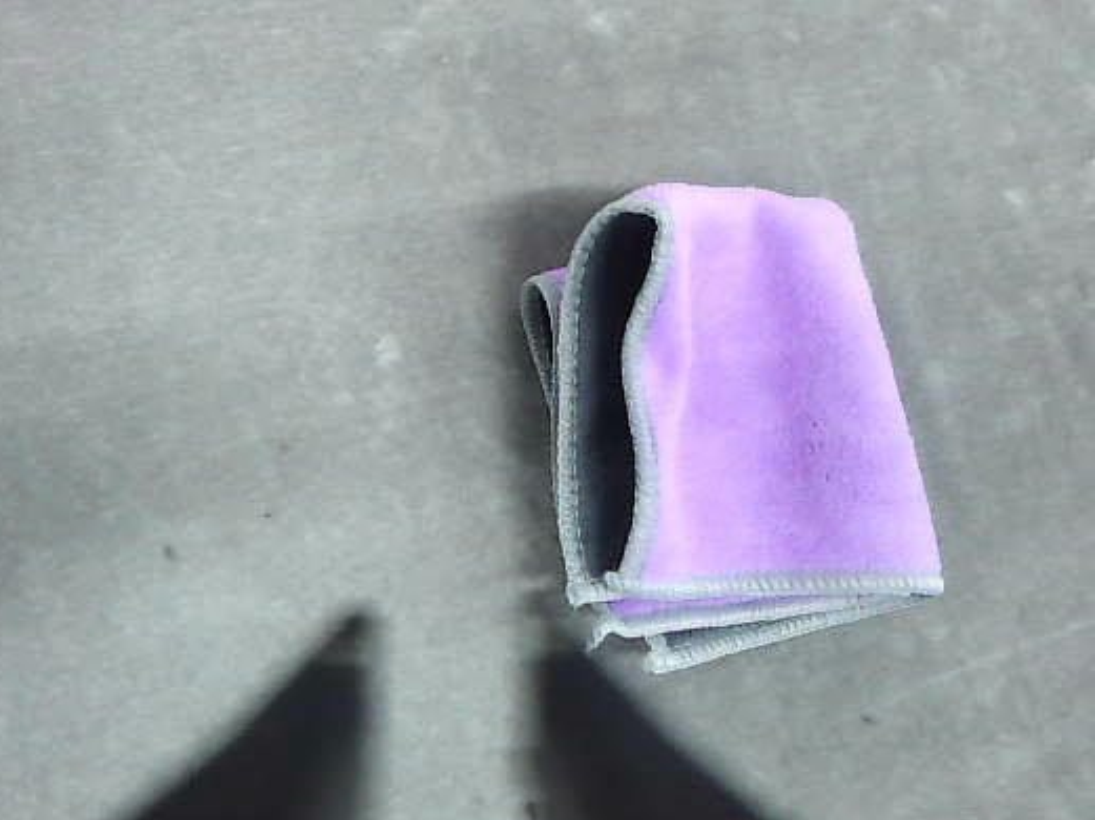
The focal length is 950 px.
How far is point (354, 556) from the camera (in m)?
0.28
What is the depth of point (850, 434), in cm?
28.8
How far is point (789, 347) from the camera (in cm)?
29.4
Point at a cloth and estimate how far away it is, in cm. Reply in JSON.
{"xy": [742, 497], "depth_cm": 28.5}
